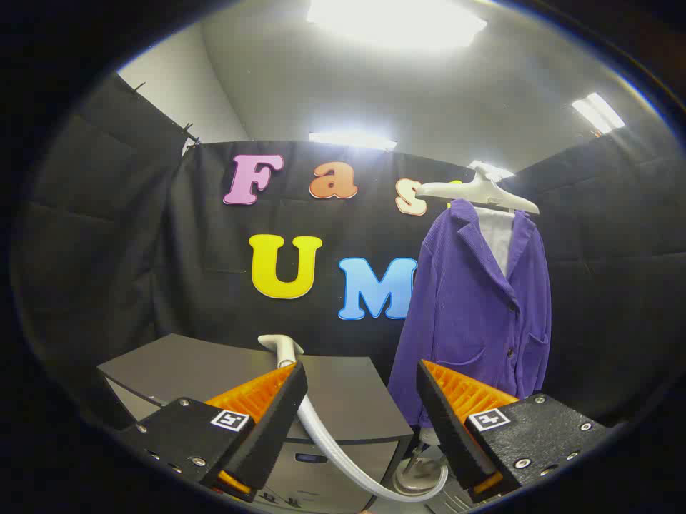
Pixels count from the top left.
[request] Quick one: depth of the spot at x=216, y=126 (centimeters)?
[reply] 149.8 centimeters.
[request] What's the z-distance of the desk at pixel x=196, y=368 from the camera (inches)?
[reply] 13.4 inches.
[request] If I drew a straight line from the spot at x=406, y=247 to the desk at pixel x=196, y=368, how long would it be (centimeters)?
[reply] 97.4 centimeters.
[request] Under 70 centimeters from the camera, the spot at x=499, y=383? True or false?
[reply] True.
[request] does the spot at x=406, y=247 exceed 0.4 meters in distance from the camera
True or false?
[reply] True.
